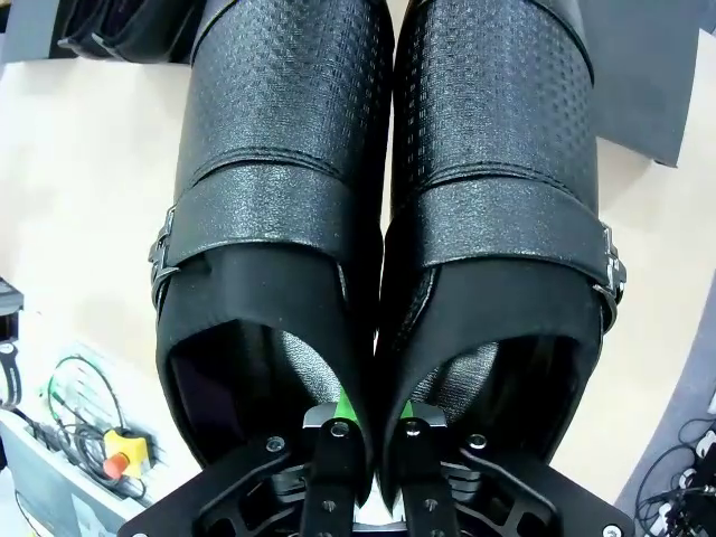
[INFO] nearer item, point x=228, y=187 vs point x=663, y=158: Point x=228, y=187
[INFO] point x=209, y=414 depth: 0.127 meters
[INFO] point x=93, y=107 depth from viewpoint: 0.462 meters
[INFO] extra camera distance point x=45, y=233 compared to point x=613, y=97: 0.244 meters
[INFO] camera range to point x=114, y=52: 0.280 meters
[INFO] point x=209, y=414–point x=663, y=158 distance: 0.361 meters
